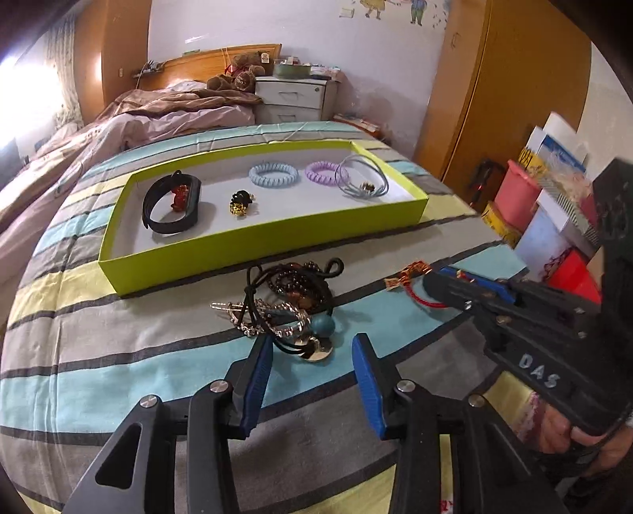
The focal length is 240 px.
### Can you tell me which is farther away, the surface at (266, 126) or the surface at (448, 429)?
the surface at (266, 126)

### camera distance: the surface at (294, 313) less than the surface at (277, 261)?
yes

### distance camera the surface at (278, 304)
approx. 150 mm

